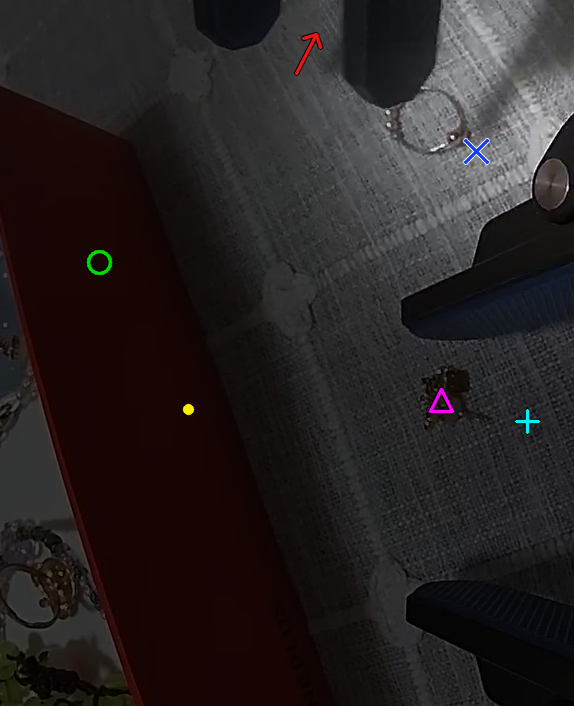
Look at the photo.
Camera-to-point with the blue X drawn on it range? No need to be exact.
About 14 cm

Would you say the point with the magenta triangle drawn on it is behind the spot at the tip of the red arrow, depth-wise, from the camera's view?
No

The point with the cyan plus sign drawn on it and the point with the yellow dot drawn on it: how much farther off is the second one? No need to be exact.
About 2 cm

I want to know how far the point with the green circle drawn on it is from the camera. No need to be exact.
About 14 cm

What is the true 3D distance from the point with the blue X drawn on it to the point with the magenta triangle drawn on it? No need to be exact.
About 5 cm

